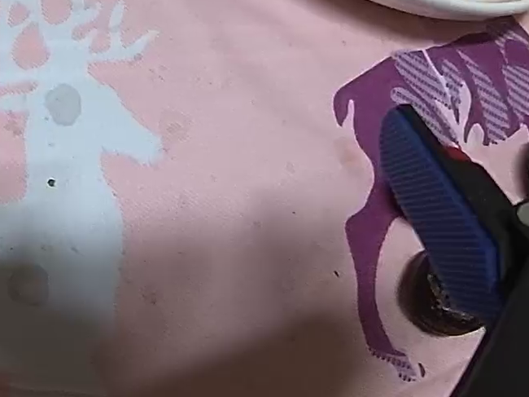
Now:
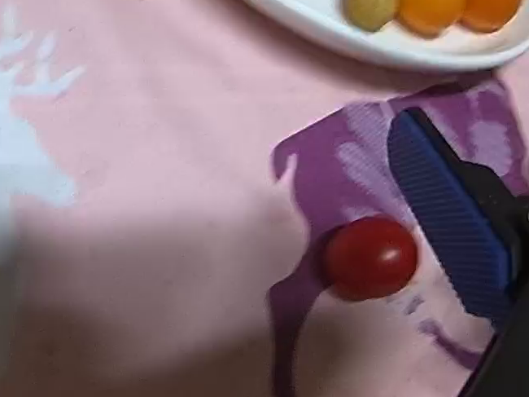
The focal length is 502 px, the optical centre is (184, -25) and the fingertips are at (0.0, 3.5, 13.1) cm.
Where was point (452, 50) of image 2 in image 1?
[480, 0]
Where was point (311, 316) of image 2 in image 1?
[386, 244]
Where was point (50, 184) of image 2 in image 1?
[136, 141]
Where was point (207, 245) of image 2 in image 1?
[288, 187]
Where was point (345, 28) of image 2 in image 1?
out of view
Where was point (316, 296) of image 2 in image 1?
[389, 225]
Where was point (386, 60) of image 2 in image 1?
[425, 9]
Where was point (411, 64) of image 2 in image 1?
[447, 12]
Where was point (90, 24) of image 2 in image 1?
out of view
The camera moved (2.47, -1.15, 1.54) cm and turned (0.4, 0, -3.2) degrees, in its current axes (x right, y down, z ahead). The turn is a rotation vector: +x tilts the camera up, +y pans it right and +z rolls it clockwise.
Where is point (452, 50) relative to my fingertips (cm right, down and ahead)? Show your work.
In image 1: (480, 0)
Lens distortion: too large to triangulate
Depth ~ 21.7 cm
Right of the camera ~ 13.0 cm
Down from the camera ~ 3.7 cm
Offset = (right, down, depth) - fingertips = (13.0, 3.7, 21.7) - (0.0, 3.5, 13.1) = (13.0, 0.2, 8.6) cm
Between the fingers? no
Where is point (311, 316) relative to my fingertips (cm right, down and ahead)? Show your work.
In image 1: (386, 244)
Lens distortion: too large to triangulate
Depth ~ 13.4 cm
Right of the camera ~ 4.2 cm
Down from the camera ~ 11.3 cm
Offset = (right, down, depth) - fingertips = (4.2, 11.3, 13.4) - (0.0, 3.5, 13.1) = (4.2, 7.8, 0.3) cm
Between the fingers? no
